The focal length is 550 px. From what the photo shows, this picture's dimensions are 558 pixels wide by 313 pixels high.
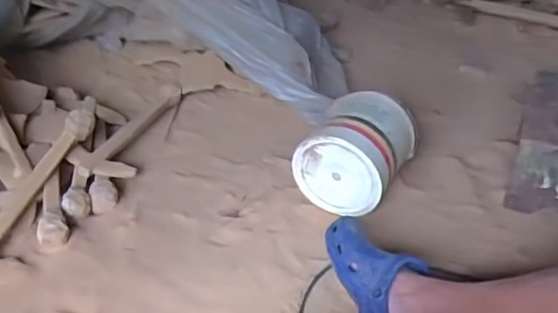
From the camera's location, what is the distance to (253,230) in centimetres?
98.5

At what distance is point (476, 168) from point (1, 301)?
0.946m

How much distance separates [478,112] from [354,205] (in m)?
0.532

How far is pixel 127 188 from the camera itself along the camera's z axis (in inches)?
41.68

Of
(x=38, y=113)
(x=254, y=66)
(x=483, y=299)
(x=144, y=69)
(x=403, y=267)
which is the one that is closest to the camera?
(x=483, y=299)

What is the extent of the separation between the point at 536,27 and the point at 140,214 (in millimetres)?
1307

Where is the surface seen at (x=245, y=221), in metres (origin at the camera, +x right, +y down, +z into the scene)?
(-0.062, 0.119, 1.002)

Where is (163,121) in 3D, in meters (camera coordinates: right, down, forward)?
(-0.264, -0.079, 1.253)

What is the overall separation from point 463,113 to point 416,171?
0.934 feet

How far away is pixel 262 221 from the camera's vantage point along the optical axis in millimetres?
1003

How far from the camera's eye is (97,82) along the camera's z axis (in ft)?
4.481

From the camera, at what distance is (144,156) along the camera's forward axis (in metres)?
1.150

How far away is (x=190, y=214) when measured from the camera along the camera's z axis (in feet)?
3.370

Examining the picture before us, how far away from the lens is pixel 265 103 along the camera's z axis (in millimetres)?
1344

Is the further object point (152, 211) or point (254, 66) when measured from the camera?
point (254, 66)

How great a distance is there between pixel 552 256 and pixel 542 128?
0.235 metres

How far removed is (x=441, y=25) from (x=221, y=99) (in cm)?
78.1

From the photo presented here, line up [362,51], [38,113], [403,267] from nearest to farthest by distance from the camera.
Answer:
[403,267] → [38,113] → [362,51]

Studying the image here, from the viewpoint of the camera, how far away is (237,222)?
1.003 m

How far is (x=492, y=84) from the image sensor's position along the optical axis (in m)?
1.485

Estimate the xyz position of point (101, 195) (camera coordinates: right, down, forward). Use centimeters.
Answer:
(-32.3, 7.2, 99.3)

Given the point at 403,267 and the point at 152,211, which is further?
the point at 152,211

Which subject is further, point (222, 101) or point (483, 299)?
point (222, 101)
